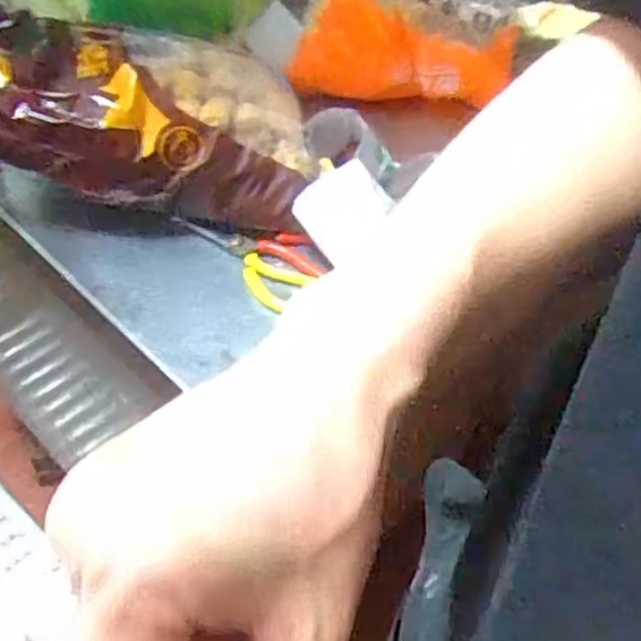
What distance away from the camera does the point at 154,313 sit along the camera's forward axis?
67.8 cm

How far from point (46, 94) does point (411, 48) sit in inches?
15.97

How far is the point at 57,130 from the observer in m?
0.642

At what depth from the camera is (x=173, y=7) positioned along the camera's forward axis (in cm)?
92.3

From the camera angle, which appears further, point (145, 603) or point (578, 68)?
point (578, 68)

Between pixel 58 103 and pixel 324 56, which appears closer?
pixel 58 103

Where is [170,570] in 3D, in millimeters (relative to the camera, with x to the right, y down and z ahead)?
(-37, 61, 188)

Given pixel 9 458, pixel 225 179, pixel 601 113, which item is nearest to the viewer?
pixel 601 113

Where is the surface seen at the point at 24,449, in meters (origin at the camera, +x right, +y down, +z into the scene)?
(-0.599, 0.260, 1.544)

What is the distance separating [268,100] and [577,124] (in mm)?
455

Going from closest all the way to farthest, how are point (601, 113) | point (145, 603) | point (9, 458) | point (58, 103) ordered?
point (145, 603) → point (601, 113) → point (58, 103) → point (9, 458)

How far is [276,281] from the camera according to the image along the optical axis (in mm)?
711

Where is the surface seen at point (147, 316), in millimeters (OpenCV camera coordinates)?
(-153, -4, 676)

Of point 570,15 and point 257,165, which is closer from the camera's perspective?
point 257,165

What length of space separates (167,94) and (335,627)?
0.556m

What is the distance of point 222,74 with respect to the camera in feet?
2.313

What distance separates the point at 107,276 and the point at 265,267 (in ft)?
0.479

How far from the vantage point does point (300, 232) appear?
0.735 m

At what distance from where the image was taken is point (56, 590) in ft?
4.574

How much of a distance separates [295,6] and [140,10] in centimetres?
28.1

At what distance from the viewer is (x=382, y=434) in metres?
0.232

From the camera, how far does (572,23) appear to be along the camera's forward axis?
1019mm
